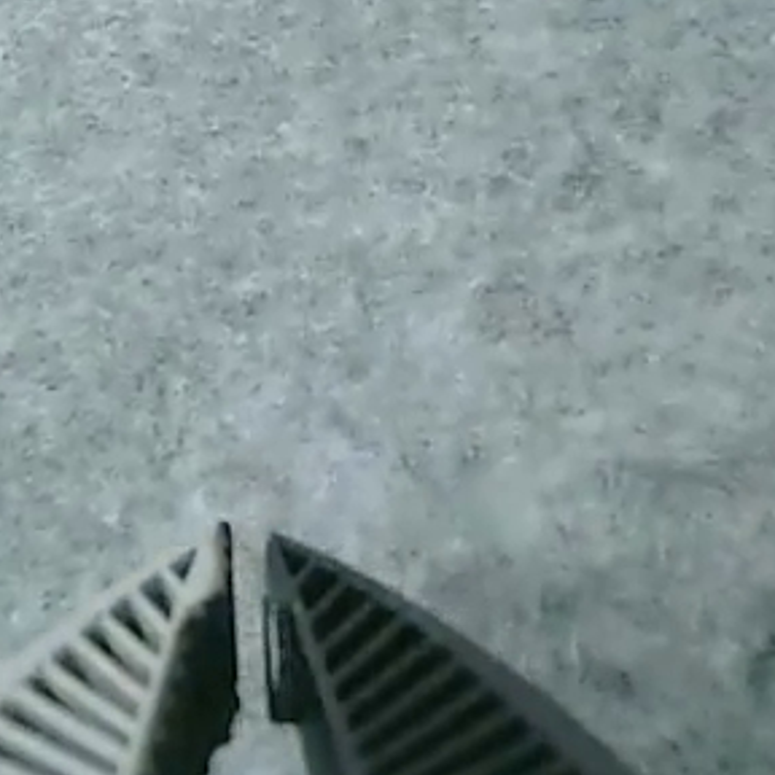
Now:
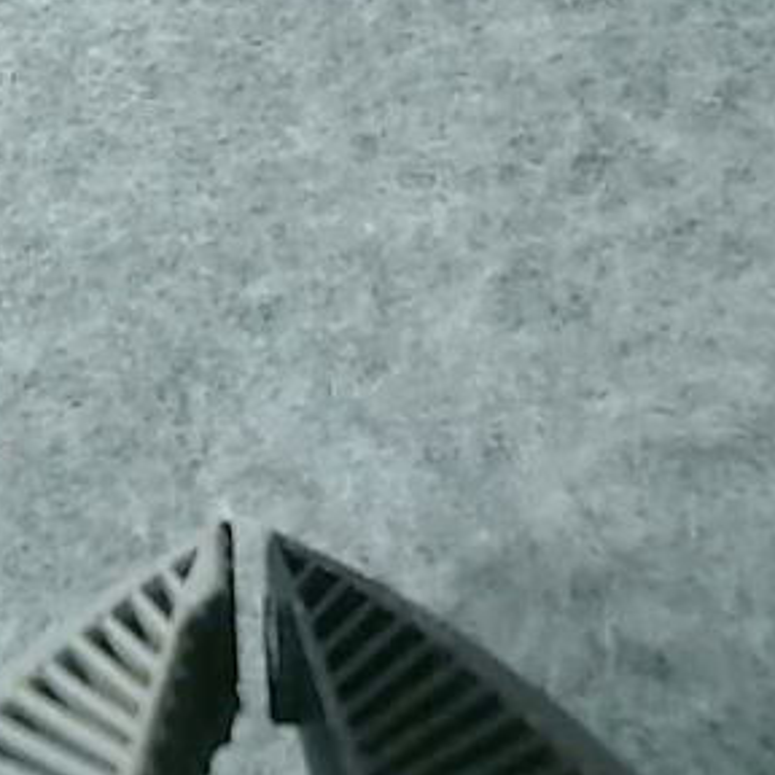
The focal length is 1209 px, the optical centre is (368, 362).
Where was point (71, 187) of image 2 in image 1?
[59, 169]
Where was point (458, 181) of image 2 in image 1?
[448, 190]
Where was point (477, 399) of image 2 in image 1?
[456, 408]
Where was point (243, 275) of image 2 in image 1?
[228, 270]
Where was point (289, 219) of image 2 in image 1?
[277, 216]
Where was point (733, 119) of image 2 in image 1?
[722, 149]
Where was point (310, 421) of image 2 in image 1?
[289, 419]
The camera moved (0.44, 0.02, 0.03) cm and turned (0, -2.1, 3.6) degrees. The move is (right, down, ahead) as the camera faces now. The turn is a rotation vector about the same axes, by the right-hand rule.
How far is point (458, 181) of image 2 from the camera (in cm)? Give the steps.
In image 1: (448, 190)
Lens distortion: small
With the camera's turn undone = (448, 190) rotated by (0, 2.1, -3.6) degrees = (482, 183)
Parallax in x = 482 − 458 = 24 px
Pixels from centre = 482 − 368 = 114 px
Depth = (focal length × move right − pixels from centre × move ahead) / parallax = (1209 × 0.44 − 114 × 0.03) / 24 = (531.96 − 3.42) / 24 = 528.54 / 24 = 22.0 cm
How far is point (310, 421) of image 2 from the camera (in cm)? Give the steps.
In image 1: (289, 419)
Lens distortion: small
With the camera's turn undone = (289, 419) rotated by (0, 2.1, -3.6) degrees = (337, 422)
Parallax in x = 337 − 310 = 27 px
Pixels from centre = 337 − 368 = -31 px
Depth = (focal length × move right − pixels from centre × move ahead) / parallax = (1209 × 0.44 − (-31) × 0.03) / 27 = (531.96 − (-0.93)) / 27 = 532.89 / 27 = 19.7 cm
